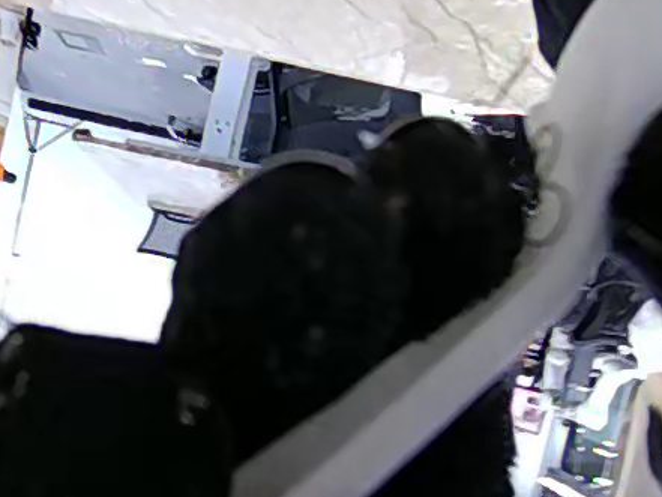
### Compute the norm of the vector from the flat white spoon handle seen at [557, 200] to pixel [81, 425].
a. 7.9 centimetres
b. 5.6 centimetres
b

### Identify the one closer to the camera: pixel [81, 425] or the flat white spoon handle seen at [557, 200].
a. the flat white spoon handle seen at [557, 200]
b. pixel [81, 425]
b

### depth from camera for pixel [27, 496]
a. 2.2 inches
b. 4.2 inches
a

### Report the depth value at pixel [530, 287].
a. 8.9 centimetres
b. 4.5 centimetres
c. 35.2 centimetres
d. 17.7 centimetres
a

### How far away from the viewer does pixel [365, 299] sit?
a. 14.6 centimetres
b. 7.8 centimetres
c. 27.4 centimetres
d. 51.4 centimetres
b

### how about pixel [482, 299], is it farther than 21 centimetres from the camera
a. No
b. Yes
a

